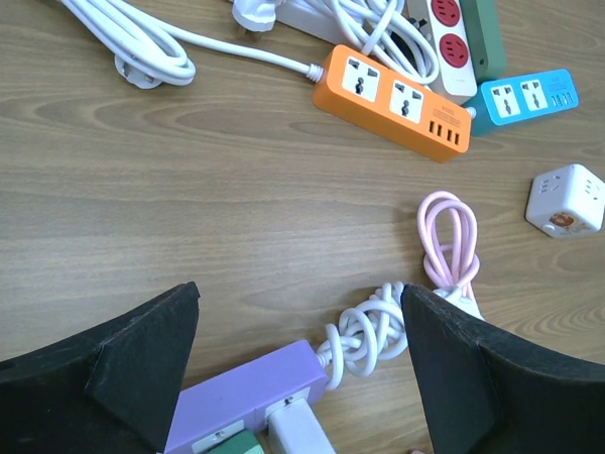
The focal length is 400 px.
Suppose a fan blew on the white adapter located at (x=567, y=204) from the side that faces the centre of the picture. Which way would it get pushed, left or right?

Right.

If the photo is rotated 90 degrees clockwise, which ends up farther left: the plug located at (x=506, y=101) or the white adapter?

The white adapter.

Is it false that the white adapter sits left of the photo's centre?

Yes.

